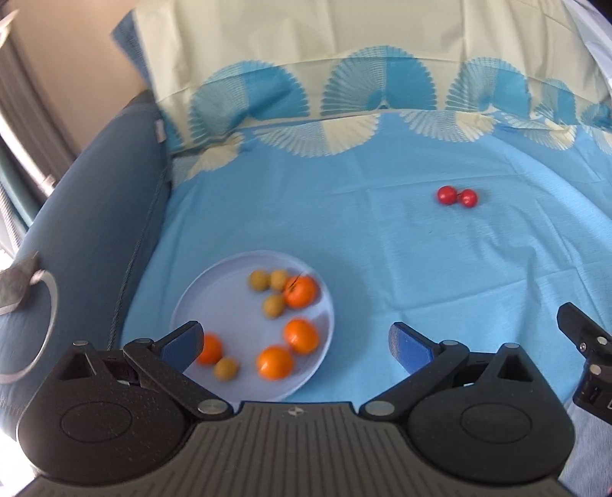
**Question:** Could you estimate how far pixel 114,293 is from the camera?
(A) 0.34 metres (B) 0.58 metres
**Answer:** A

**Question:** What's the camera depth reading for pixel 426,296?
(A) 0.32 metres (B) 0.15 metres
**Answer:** A

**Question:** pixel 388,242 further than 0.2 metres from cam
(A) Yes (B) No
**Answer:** A

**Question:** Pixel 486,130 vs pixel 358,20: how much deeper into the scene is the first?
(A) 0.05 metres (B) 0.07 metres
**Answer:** B

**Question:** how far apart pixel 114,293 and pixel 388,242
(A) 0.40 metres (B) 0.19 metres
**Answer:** A

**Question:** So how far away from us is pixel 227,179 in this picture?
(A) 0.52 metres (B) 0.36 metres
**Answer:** A

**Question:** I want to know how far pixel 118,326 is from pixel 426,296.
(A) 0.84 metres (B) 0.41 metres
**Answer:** B

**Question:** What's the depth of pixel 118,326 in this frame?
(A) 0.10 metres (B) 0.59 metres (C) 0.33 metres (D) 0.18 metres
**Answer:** C

